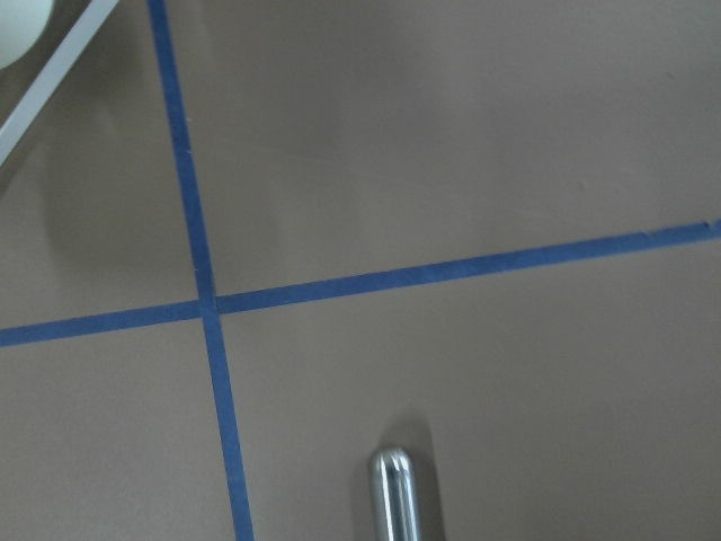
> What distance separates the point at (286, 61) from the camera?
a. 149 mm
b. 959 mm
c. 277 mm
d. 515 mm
c
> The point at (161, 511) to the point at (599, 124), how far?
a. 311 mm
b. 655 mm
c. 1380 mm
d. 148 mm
a
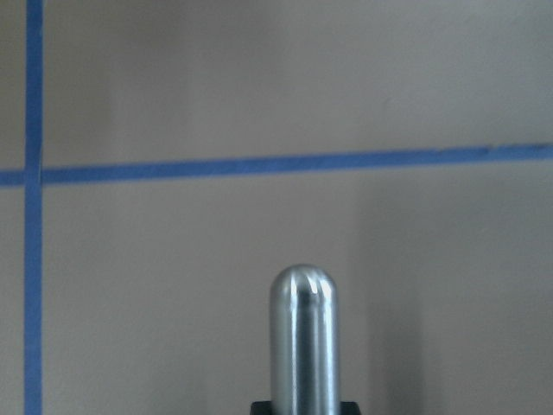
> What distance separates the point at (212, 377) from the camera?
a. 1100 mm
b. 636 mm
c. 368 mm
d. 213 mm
d
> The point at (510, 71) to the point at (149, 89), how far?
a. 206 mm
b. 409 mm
a
